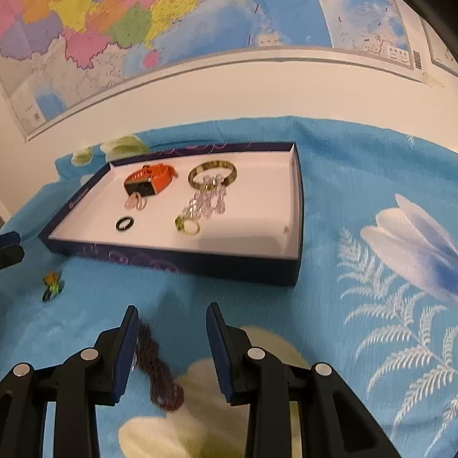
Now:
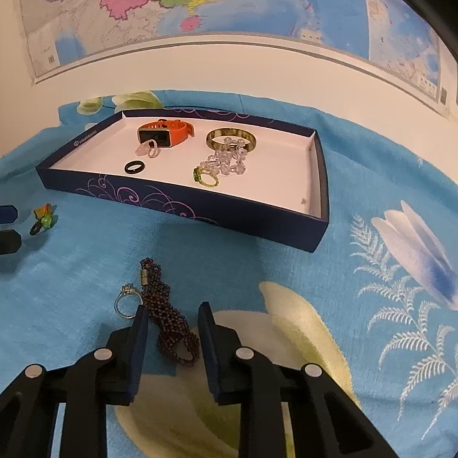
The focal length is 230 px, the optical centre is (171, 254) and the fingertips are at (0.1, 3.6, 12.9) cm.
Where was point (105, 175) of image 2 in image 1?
[95, 244]
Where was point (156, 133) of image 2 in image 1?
[139, 184]
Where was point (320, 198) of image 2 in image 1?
[299, 226]
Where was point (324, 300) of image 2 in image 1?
[306, 336]
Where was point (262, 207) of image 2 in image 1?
[235, 257]
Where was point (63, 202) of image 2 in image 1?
[67, 267]
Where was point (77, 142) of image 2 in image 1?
[72, 204]
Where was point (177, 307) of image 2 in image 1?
[164, 361]
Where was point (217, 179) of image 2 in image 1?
[199, 225]
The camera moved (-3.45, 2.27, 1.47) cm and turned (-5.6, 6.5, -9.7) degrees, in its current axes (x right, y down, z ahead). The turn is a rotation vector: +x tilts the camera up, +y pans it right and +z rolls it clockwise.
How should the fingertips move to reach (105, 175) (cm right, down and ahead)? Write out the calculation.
Match in image 1: (95, 244)
Lens distortion: small
Corrected for the turn = (95, 244) rotated by (5.6, -6.5, 9.7) degrees = (69, 205)
Disparity in x = 69 - 105 = -36 px
Pixels from centre = 69 - 171 = -102 px
Depth = (focal length · move right - pixels from centre · move ahead) / disparity = (230 · (-3.45) - (-102) · 1.47) / (-36) = (-793.5 - (-149.94)) / (-36) = -643.56 / (-36) = 17.9 cm
Right of the camera ≈ -5.5 cm
Down from the camera ≈ -6.7 cm
Offset = (right, down, depth) - fingertips = (-5.5, -6.7, 17.9) - (0.1, 3.6, 12.9) = (-5.6, -10.3, 5.0) cm
Is that point where the fingertips would close? no
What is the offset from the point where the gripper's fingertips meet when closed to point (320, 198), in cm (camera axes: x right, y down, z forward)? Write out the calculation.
Match in image 1: (299, 226)
Lens distortion: too large to triangulate
Depth ≈ 15.4 cm
Right of the camera ≈ 12.1 cm
Down from the camera ≈ -4.6 cm
Offset = (right, down, depth) - fingertips = (12.1, -4.6, 15.4) - (0.1, 3.6, 12.9) = (12.0, -8.2, 2.5) cm
Is that point where the fingertips would close? no
